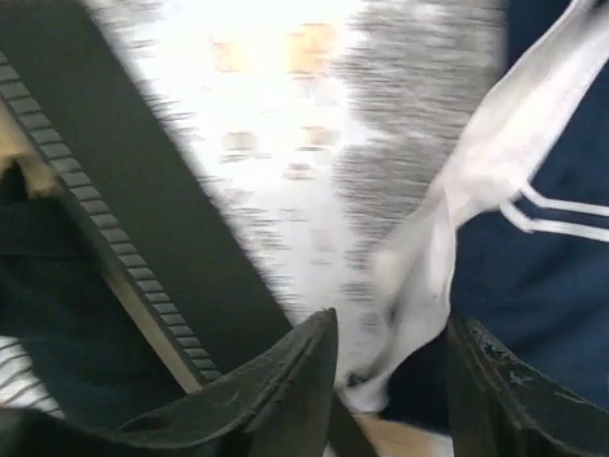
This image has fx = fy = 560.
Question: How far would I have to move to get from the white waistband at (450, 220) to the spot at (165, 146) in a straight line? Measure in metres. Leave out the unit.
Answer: 0.101

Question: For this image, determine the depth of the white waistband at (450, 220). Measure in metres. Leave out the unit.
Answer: 0.156

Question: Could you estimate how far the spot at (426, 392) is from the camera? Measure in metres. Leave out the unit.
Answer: 0.191

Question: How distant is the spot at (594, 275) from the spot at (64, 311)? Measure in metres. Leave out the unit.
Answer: 0.148

